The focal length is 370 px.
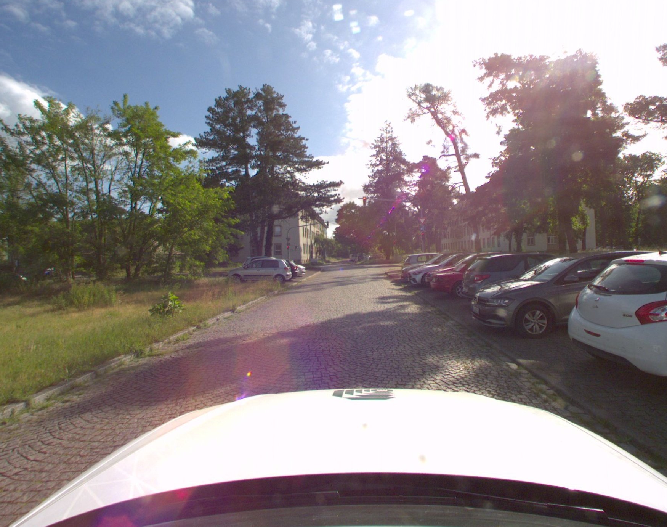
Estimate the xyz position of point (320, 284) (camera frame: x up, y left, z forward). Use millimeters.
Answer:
(-1111, 655, 20425)

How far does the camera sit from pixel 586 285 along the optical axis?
473 cm

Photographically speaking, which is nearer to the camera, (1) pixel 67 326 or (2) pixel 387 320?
(2) pixel 387 320

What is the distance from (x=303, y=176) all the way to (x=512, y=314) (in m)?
40.4

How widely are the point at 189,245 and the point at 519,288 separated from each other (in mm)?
16769

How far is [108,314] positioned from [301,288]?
31.4 ft

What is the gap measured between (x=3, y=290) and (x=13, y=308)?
259 inches

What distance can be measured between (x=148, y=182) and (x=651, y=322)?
20654 millimetres

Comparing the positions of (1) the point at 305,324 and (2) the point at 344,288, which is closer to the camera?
(1) the point at 305,324

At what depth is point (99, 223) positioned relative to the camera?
832 inches

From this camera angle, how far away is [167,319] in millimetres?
8852

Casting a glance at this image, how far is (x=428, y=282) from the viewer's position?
49.6 ft

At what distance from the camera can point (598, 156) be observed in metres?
18.2

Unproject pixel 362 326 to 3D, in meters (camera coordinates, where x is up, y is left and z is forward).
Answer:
(-1.31, -0.65, 7.87)

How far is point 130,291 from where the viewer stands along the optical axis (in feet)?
55.6

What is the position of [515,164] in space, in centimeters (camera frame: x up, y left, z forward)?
(628, -1170, 2268)

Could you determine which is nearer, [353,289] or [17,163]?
[353,289]

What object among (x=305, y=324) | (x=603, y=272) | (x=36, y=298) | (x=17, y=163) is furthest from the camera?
(x=17, y=163)

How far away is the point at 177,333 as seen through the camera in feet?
26.8

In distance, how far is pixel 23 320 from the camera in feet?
36.1

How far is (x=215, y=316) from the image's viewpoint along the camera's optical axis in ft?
33.8

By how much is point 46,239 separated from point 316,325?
58.8 feet

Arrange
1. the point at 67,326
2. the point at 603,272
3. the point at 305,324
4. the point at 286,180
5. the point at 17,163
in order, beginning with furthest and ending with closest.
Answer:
the point at 286,180 → the point at 17,163 → the point at 67,326 → the point at 305,324 → the point at 603,272
